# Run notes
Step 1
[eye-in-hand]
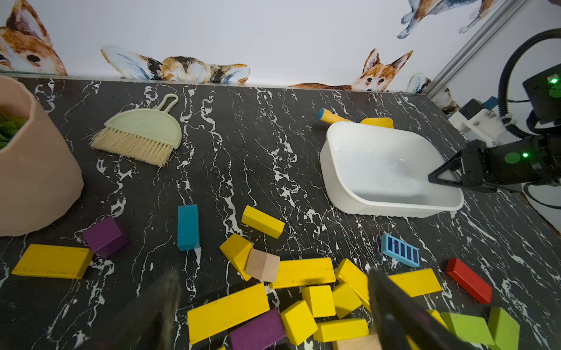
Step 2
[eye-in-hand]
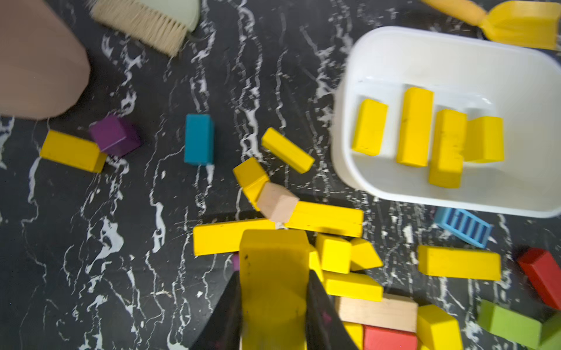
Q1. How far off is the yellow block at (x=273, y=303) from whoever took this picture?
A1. 8.0 centimetres

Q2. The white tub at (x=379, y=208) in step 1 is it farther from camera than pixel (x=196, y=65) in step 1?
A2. no

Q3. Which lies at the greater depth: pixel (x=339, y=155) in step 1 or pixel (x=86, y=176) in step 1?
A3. pixel (x=339, y=155) in step 1

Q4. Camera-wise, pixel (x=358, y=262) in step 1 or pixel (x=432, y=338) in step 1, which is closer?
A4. pixel (x=432, y=338) in step 1

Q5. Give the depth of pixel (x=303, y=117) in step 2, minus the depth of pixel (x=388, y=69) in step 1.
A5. -32.9 centimetres

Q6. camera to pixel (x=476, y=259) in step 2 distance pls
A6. 22.8 centimetres

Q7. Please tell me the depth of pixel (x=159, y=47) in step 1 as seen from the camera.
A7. 39.9 centimetres

